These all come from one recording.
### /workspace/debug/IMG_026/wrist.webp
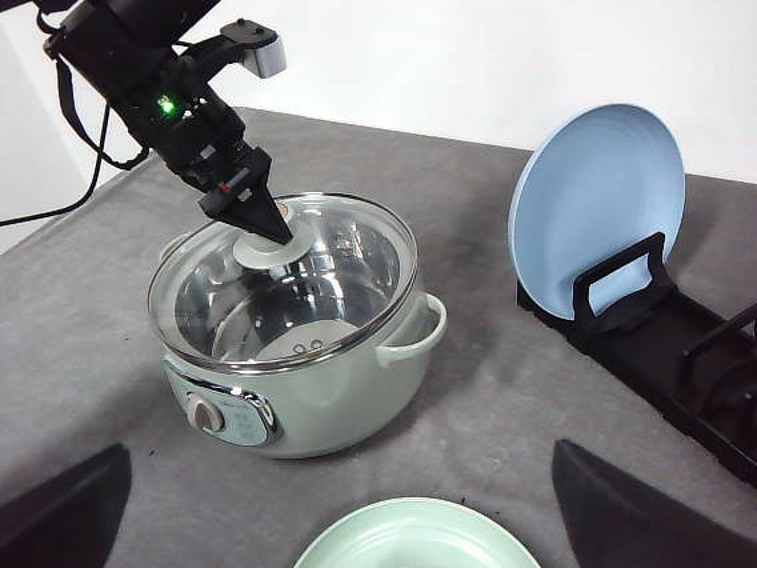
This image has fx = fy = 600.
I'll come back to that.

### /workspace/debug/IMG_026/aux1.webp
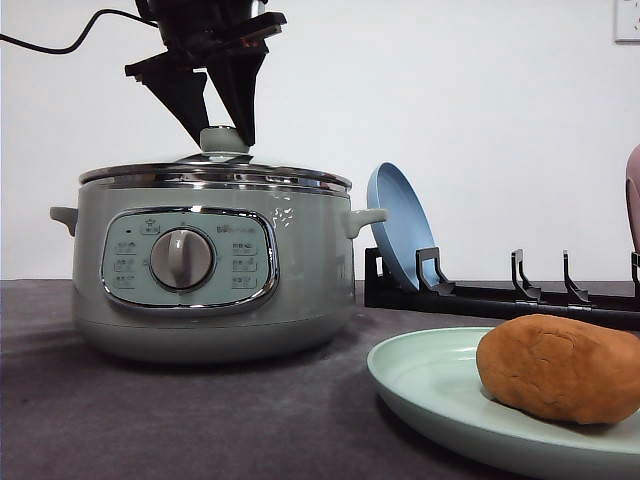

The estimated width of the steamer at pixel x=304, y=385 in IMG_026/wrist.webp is 9.0 in.
